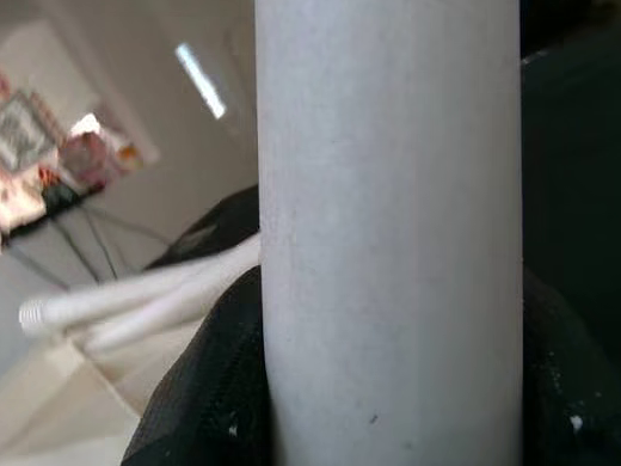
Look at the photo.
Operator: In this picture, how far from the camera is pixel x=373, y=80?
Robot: Pixel x=373, y=80 lies at roughly 5.5 centimeters from the camera.
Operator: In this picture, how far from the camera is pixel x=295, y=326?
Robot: Pixel x=295, y=326 lies at roughly 6.2 centimeters from the camera.
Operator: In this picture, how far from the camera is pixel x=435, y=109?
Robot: Pixel x=435, y=109 lies at roughly 5.5 centimeters from the camera.
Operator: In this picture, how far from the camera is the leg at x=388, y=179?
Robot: The leg at x=388, y=179 lies at roughly 5.6 centimeters from the camera.
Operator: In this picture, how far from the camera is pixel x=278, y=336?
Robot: Pixel x=278, y=336 lies at roughly 6.5 centimeters from the camera.
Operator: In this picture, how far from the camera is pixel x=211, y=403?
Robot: Pixel x=211, y=403 lies at roughly 6.0 centimeters from the camera.
